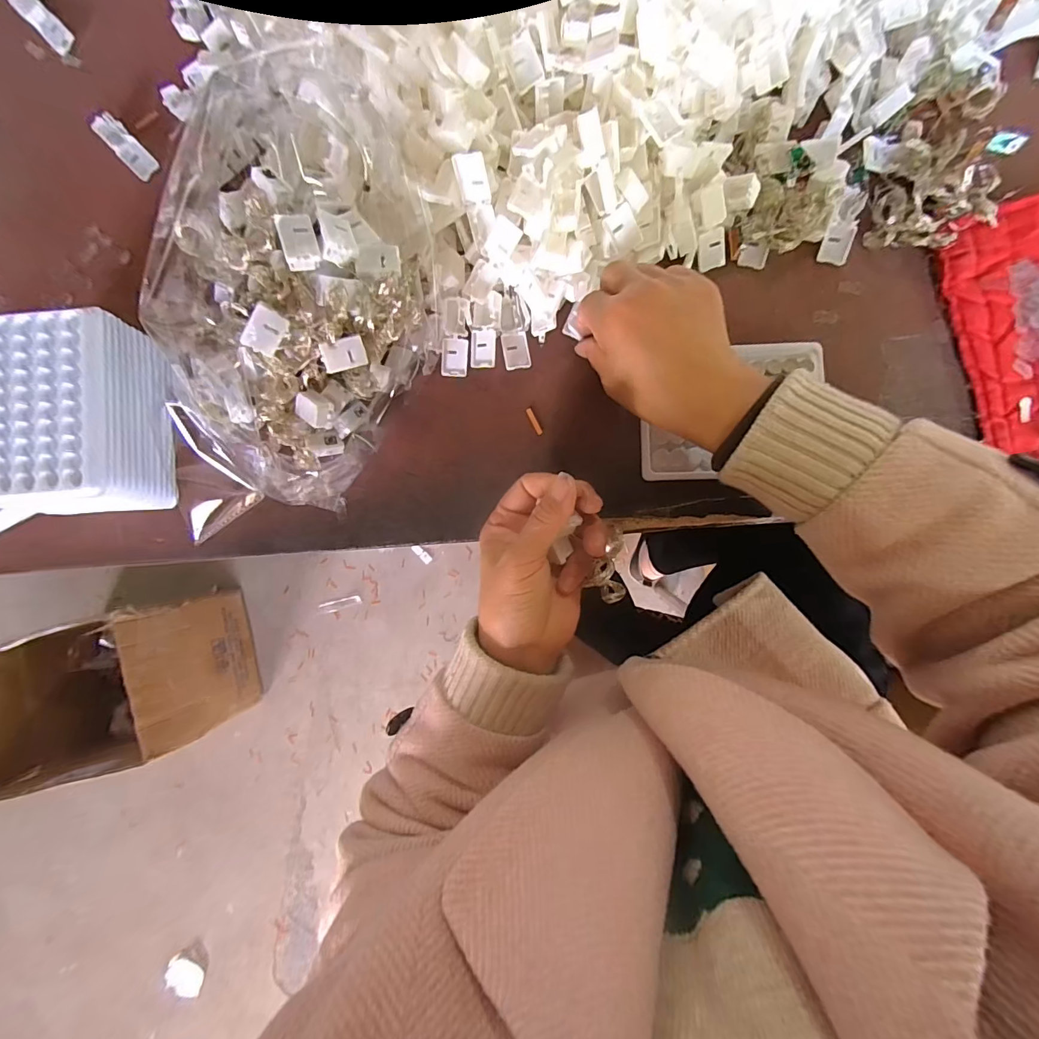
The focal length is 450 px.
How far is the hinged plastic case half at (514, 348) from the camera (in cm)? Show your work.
Edges: (513, 331), (519, 369)
Physical span ≈ 3.0 cm
Span in the image = √((519 − 513)² + (369 − 331)²) = 38 px
Depth = focal length × physical span ÷ span in the image = 450 × 3.0 ÷ 38 = 35.5 cm
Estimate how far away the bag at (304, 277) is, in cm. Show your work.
Edges: (342, 56), (248, 489)
Physical span ≈ 30.7 cm
Span in the image = √((342 − 248)² + (489 − 56)²) = 443 px
Depth = focal length × physical span ÷ span in the image = 450 × 30.7 ÷ 443 = 31.2 cm
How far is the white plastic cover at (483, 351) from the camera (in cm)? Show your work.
Edges: (483, 328), (483, 368)
Physical span ≈ 3.1 cm
Span in the image = 368 − 328 = 40 px
Depth = focal length × physical span ÷ span in the image = 450 × 3.1 ÷ 40 = 34.9 cm
